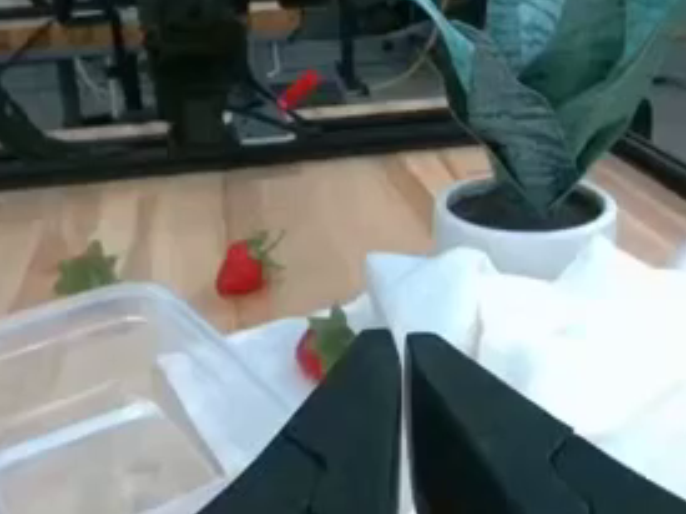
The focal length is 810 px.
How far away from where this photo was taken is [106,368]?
42.1 cm

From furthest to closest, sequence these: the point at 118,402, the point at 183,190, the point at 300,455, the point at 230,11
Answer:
1. the point at 183,190
2. the point at 230,11
3. the point at 118,402
4. the point at 300,455

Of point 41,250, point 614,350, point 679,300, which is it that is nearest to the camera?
point 614,350

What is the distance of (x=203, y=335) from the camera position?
369mm

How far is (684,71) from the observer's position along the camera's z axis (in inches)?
165.40

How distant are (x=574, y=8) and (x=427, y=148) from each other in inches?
16.07

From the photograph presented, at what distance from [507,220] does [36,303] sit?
0.974 ft

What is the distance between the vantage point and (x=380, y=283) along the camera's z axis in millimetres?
411

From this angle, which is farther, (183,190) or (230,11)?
(183,190)

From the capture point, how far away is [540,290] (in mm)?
368

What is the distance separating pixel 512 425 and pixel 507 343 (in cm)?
26.7

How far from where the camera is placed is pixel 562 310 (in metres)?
0.352

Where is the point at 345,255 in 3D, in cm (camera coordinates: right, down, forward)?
(0.2, -0.1, 55.4)

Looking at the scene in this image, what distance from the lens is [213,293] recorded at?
0.513m

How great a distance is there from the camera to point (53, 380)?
416mm

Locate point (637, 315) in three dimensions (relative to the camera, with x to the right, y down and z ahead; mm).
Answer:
(126, 25, 348)

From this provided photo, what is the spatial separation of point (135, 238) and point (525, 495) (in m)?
0.559

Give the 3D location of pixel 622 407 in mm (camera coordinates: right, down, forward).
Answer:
(102, 55, 297)

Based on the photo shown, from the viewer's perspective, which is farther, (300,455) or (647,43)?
(647,43)

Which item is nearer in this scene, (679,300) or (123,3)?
(679,300)

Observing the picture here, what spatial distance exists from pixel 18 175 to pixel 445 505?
0.695m

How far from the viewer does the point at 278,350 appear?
44.4 centimetres

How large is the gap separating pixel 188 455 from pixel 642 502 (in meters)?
0.327
